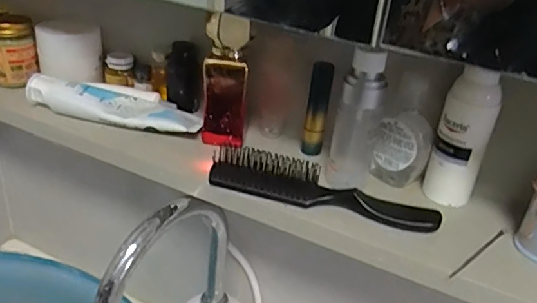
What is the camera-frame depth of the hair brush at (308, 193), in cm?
36.8
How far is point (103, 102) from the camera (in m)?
0.438
